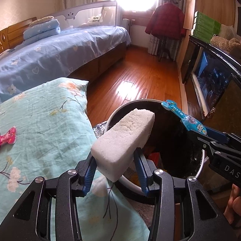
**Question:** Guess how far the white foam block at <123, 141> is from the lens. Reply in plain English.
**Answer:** 9.6cm or so.

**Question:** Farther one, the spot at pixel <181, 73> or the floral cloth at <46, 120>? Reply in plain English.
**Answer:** It's the spot at pixel <181, 73>.

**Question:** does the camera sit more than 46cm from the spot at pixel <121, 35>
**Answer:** Yes.

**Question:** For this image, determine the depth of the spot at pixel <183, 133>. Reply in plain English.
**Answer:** It's about 24.2cm away.

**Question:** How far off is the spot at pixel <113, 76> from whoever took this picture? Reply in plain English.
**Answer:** The spot at pixel <113, 76> sits about 120.3cm away.

